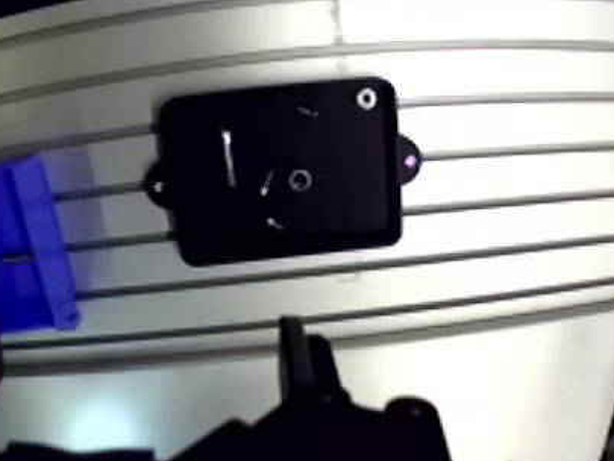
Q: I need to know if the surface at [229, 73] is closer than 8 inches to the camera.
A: no
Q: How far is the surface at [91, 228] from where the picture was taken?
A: 20.0 inches from the camera.
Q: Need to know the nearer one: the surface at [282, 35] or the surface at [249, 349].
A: The nearer one is the surface at [282, 35].
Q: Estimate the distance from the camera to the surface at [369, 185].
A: 20.4 inches.
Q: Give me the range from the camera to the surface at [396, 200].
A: Somewhere near 20.2 inches.
